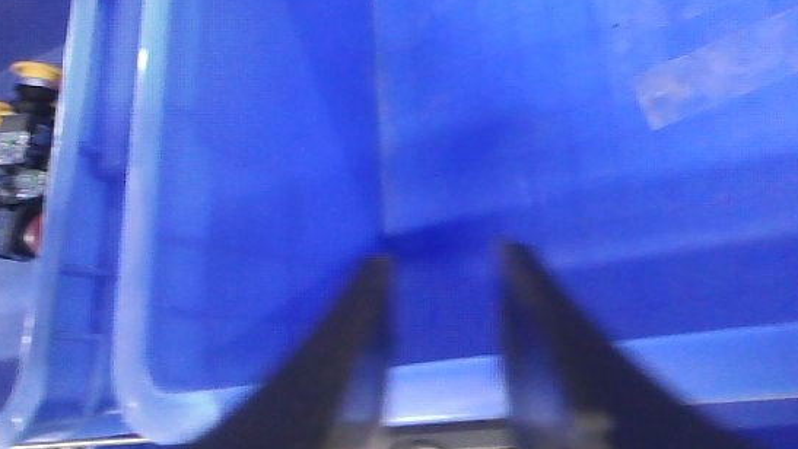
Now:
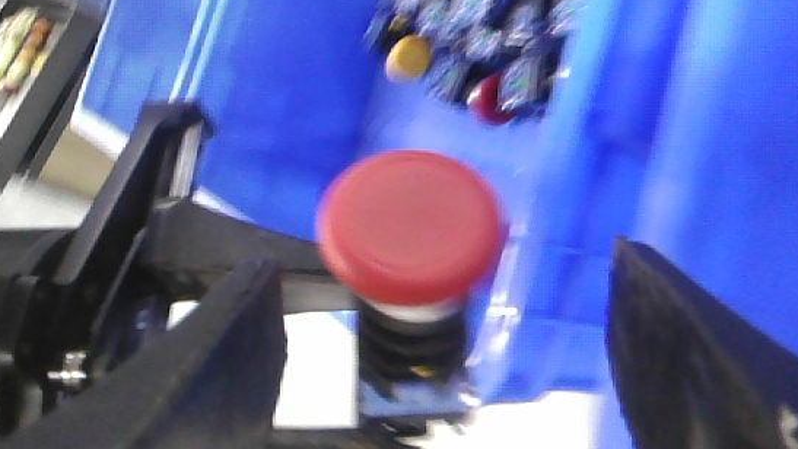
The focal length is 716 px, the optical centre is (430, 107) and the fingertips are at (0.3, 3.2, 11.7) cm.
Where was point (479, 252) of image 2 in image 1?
out of view
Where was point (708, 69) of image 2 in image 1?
[152, 71]
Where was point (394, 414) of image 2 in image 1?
out of view
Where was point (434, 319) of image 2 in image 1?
out of view
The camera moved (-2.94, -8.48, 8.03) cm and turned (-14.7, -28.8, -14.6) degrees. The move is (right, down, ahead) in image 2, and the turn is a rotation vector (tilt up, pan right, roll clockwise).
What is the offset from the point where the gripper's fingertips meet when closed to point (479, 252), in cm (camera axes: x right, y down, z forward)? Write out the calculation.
Match in image 1: out of view, so can't triangulate
Depth by eye ~ 14.6 cm
Right of the camera = (x - centre x) * depth / focal length = (479 - 430) * 14.6 / 716 = 1.0 cm
Down from the camera = (y - centre y) * depth / focal length = (252 - 107) * 14.6 / 716 = 3.0 cm
From the fingertips = (right, down, depth) - fingertips = (1.0, 3.0, 14.6) - (0.3, 3.2, 11.7) = (0.7, -0.2, 2.9) cm
Between the fingers? no
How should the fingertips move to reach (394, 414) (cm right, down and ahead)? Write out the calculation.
Match in image 1: out of view, so can't triangulate
Depth by eye ~ 17.7 cm
Right of the camera = (x - centre x) * depth / focal length = (394 - 430) * 17.7 / 716 = -0.9 cm
Down from the camera = (y - centre y) * depth / focal length = (414 - 107) * 17.7 / 716 = 7.6 cm
From the fingertips = (right, down, depth) - fingertips = (-0.9, 7.6, 17.7) - (0.3, 3.2, 11.7) = (-1.2, 4.4, 6.0) cm
Between the fingers? no
